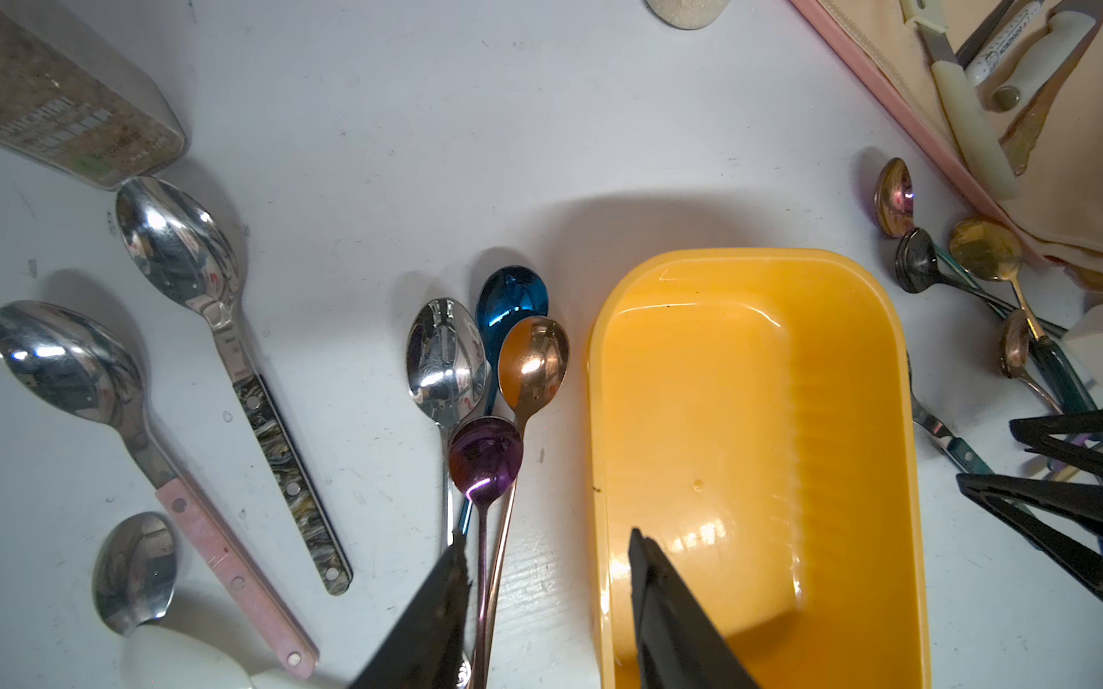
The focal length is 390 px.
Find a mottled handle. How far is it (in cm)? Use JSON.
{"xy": [270, 432], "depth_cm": 19.7}
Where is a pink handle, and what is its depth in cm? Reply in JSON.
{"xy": [197, 520], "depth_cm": 19.2}
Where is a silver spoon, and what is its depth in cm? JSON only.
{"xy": [178, 247], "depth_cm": 18.1}
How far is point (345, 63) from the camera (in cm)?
22.1
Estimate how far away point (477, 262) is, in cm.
22.7
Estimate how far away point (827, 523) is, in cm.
23.2
